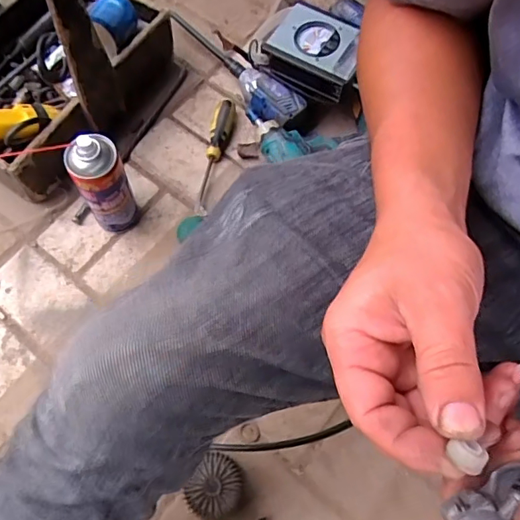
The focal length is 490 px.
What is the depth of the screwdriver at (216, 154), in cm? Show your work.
Edges: (231, 100), (196, 211)
True size parallel to the image plane ≈ 18.1 cm
Apparent size = √((231 - 196)² + (211 - 100)²) = 116 px
Depth = focal length × true size / apparent size = 490 × 18.1 / 116 = 76.5 cm
